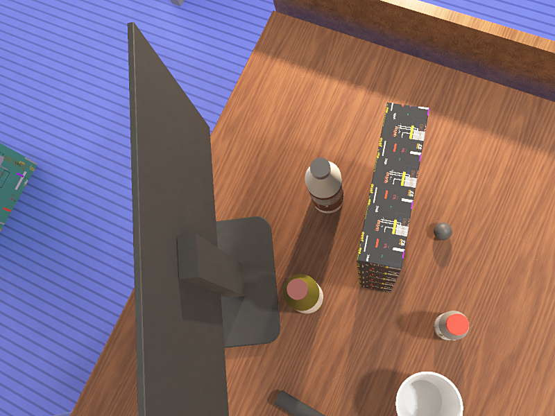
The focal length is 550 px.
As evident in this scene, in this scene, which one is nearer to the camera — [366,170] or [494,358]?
[494,358]

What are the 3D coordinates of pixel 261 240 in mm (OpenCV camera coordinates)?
(-28, 56, 956)

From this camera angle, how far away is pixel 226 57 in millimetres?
2090

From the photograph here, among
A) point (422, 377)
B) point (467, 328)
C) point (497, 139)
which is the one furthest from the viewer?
point (497, 139)

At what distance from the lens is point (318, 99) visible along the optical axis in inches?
39.92

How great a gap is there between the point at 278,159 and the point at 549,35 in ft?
4.625

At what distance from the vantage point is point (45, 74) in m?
2.201

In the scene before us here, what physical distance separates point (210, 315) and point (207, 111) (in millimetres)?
1355

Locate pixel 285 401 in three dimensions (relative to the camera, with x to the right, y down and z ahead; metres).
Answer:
(0.013, 0.307, 0.870)

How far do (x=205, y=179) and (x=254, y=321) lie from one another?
0.827 ft

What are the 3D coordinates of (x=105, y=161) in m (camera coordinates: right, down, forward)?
(-0.648, -0.176, 2.065)

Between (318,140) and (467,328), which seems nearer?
(467,328)

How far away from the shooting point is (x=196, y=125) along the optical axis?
0.870m

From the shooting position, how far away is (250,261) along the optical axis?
950 millimetres

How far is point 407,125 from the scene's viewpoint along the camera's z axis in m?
0.666

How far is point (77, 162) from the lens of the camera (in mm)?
2082

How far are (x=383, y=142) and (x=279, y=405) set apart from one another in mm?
465

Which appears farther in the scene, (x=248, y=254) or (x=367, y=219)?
(x=248, y=254)

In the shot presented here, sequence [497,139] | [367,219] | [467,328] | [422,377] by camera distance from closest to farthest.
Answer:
[367,219] < [467,328] < [422,377] < [497,139]

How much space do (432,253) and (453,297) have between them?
3.06 inches

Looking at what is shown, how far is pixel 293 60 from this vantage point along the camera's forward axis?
1041 mm

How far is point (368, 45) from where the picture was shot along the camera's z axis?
40.34 inches

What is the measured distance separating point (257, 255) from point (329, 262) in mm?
125
